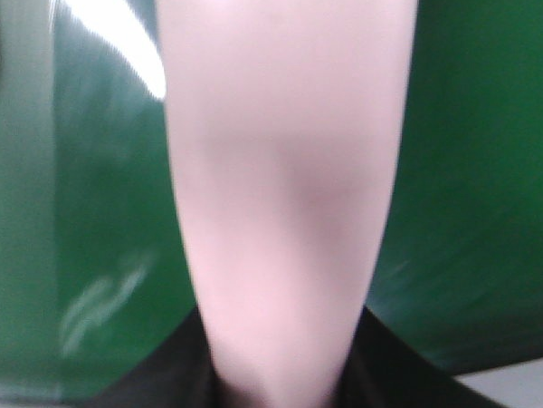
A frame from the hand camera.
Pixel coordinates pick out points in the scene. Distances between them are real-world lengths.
- Distance from pixel (210, 166) to pixel (462, 285)? Tell me briefly.
- Somewhere around 19.5 centimeters.
- Compute the norm of the vector from pixel (107, 378) to pixel (418, 66). Tell me briefly.
- I'd say 22.2 centimeters.
- I'd like the distance from the camera to pixel (359, 88). Tell me briefly.
- 7.0 centimeters.
